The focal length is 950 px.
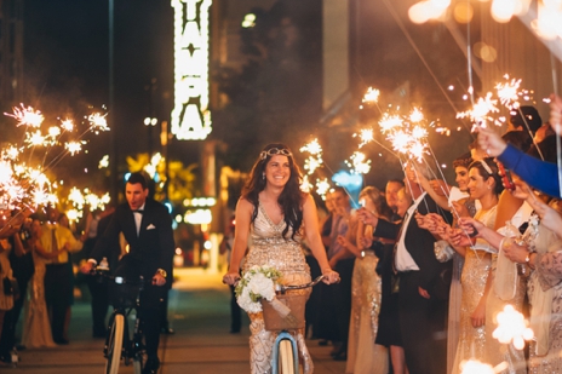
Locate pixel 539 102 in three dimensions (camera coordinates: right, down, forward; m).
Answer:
(2.93, -0.96, 10.69)

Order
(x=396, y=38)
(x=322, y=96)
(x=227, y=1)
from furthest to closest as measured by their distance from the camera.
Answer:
(x=227, y=1) > (x=322, y=96) > (x=396, y=38)

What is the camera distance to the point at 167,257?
11442mm

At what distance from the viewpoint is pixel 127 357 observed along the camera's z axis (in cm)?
1066

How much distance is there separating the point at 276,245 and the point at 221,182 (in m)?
71.6

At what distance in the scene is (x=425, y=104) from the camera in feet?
52.7

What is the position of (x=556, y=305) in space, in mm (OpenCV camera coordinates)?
(1693, 729, 5750)

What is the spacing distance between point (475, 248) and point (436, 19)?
10.5m

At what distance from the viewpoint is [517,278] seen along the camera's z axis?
21.3ft

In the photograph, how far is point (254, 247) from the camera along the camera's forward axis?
796 cm

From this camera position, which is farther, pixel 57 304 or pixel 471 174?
pixel 57 304

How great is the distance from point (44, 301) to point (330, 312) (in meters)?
4.57

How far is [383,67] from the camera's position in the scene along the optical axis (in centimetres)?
2156

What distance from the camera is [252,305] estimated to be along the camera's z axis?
7.40 m

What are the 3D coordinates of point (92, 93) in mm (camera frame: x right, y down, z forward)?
(-5261, -2605, 26898)

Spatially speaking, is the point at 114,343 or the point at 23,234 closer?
the point at 114,343

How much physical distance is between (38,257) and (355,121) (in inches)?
355

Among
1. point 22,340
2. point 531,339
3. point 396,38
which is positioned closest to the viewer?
point 531,339

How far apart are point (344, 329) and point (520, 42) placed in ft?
16.6

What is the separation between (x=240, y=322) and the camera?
58.8 feet

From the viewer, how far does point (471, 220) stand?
5748 mm

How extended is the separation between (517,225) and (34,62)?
894 inches

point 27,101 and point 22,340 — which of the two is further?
point 27,101
